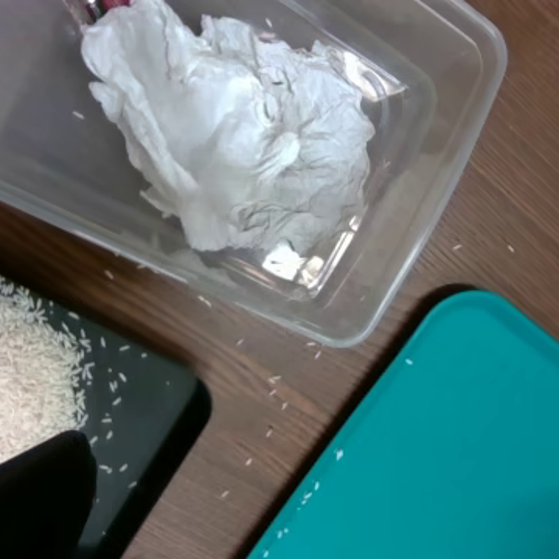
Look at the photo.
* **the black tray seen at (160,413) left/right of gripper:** left
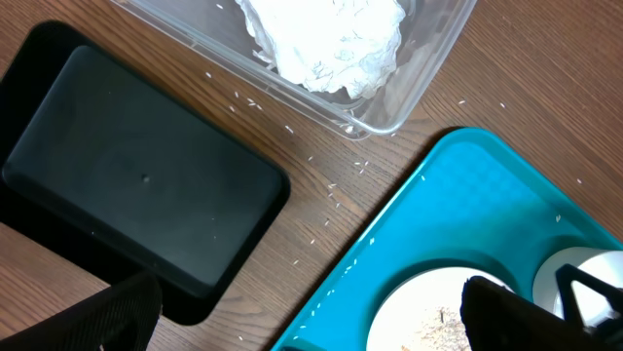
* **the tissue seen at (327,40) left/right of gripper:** right
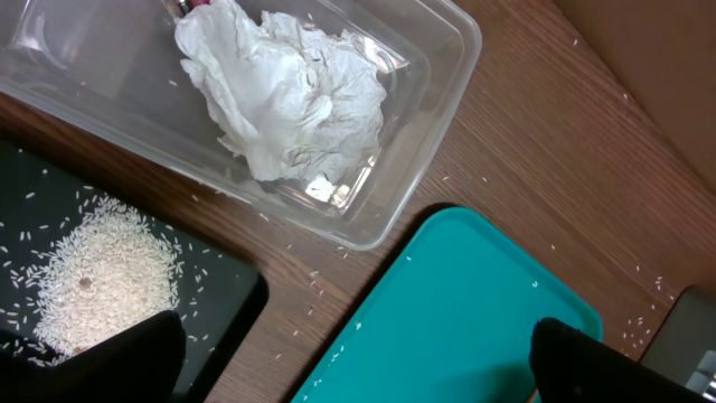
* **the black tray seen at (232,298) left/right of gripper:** left
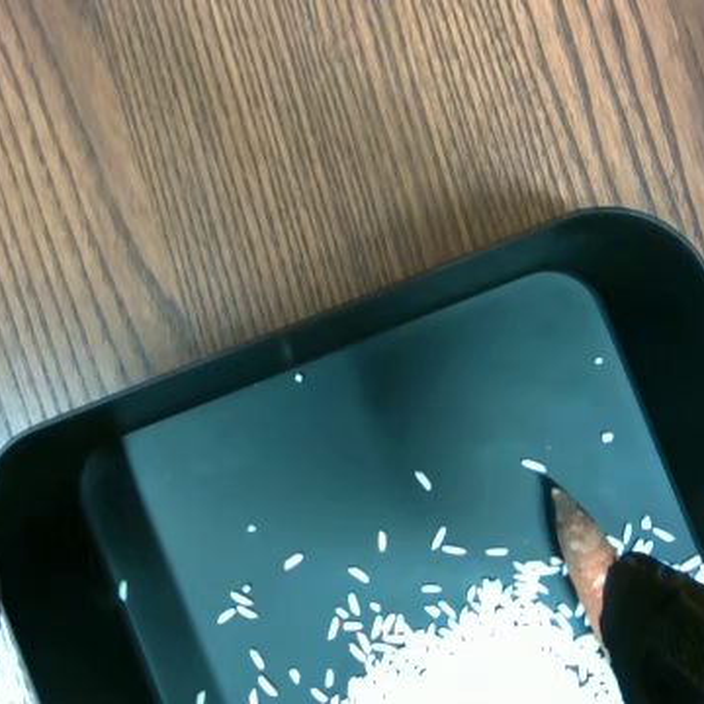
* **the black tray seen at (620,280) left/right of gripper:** right
